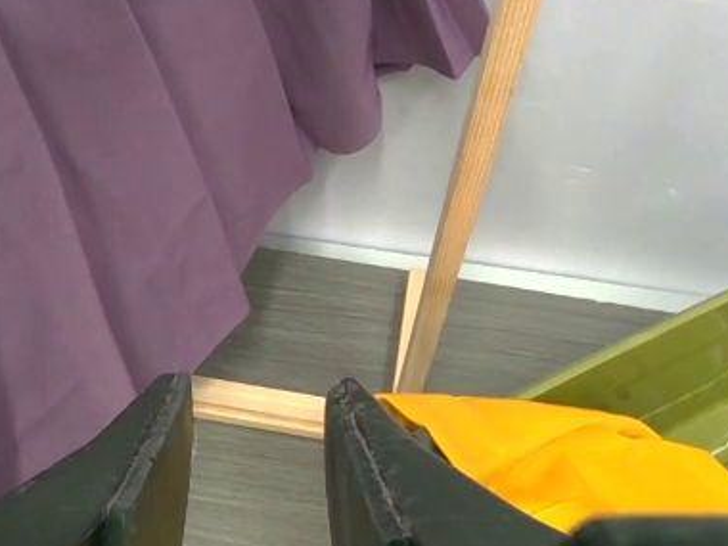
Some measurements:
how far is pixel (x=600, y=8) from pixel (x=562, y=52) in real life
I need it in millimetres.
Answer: 35 mm.
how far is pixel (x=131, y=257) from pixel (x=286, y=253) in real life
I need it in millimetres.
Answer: 265 mm.
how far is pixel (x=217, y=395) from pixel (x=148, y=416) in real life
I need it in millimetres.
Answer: 454 mm.
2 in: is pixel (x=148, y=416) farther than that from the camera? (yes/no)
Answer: Yes.
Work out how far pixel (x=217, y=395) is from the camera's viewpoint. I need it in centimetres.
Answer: 55.9 cm.
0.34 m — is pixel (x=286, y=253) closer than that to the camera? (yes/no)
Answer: No.
